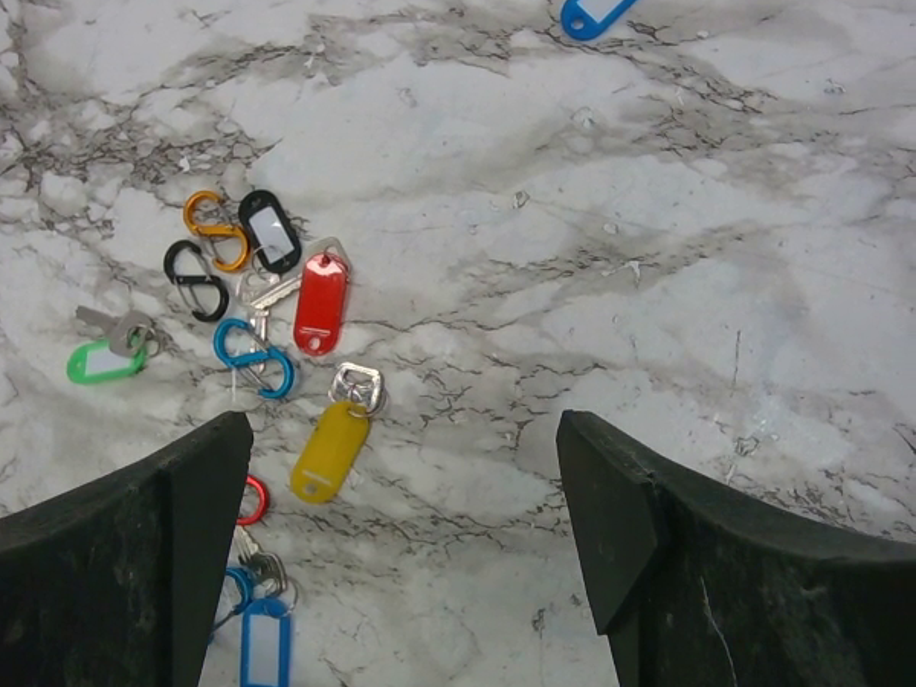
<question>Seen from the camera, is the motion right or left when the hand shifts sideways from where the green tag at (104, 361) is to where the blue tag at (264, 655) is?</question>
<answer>right</answer>
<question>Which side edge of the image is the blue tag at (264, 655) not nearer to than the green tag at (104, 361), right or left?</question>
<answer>left</answer>
